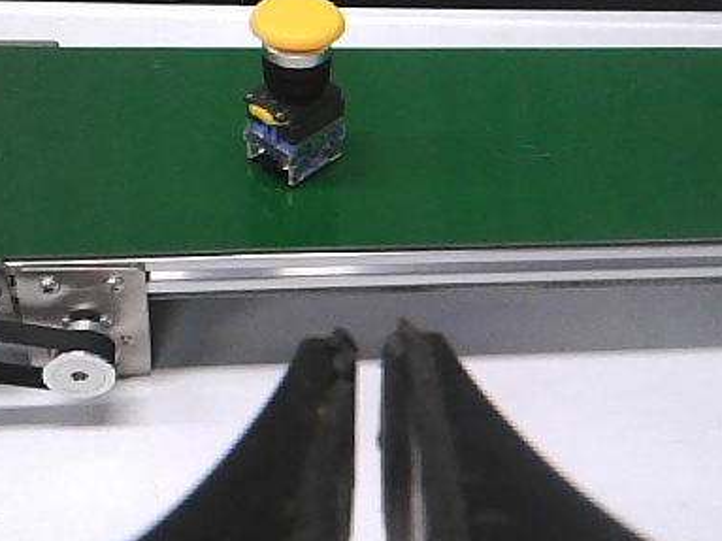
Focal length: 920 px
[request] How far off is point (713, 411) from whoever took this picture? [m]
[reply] 0.420 metres
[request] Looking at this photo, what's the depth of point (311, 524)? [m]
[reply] 0.076 metres
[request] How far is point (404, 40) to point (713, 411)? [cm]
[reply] 31.8 centimetres
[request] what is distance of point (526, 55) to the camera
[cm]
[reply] 48.6 centimetres
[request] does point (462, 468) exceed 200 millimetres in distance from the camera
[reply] no
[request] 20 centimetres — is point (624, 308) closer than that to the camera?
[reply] no
